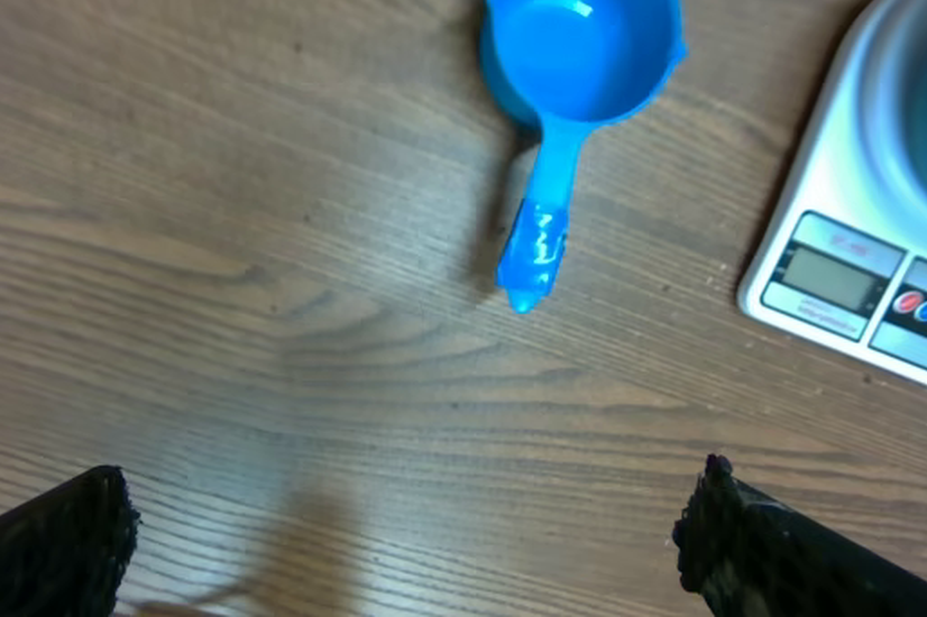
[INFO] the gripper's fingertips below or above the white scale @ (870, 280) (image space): below
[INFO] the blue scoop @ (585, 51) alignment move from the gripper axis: right: 8 cm, up: 5 cm
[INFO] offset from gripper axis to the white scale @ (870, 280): right: 25 cm, down: 6 cm
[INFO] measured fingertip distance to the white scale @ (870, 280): 34 cm
